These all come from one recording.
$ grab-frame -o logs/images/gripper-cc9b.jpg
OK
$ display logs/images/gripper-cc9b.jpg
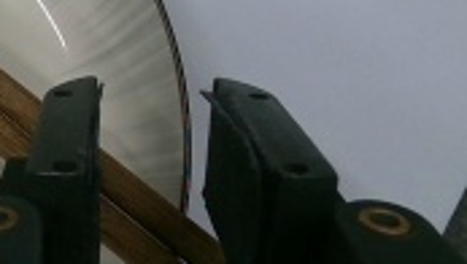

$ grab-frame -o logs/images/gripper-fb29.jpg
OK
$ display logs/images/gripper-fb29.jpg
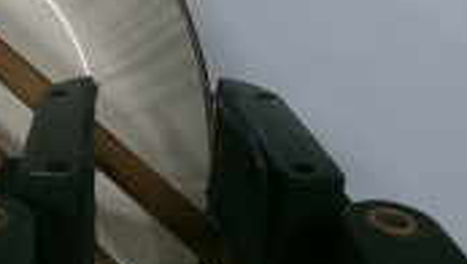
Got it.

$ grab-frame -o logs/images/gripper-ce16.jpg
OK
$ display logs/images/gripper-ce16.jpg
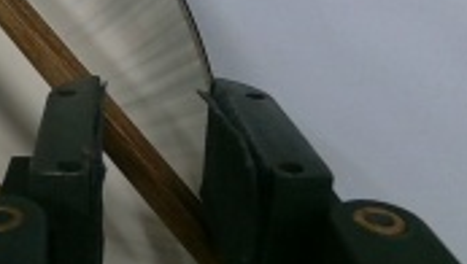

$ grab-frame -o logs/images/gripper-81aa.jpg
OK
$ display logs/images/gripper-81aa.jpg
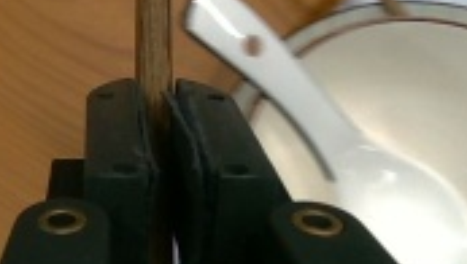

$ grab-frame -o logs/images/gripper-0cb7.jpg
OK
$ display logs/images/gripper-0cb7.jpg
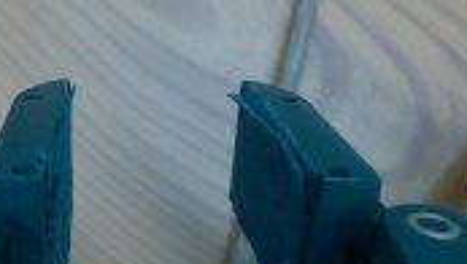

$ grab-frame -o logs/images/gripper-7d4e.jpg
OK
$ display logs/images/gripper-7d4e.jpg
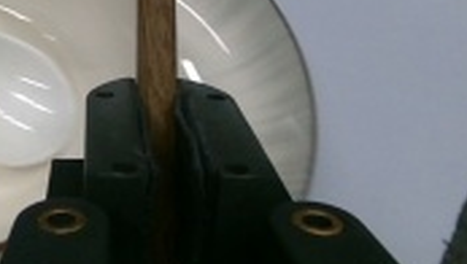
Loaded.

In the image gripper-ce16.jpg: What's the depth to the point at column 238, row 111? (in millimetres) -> 94 mm
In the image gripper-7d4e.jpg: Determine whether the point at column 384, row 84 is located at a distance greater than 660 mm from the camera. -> no
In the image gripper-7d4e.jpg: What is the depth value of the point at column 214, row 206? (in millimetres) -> 80 mm
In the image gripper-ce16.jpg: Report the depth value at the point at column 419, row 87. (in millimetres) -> 173 mm
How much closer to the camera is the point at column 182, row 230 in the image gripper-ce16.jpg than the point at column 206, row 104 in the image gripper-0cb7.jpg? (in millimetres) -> 74 mm
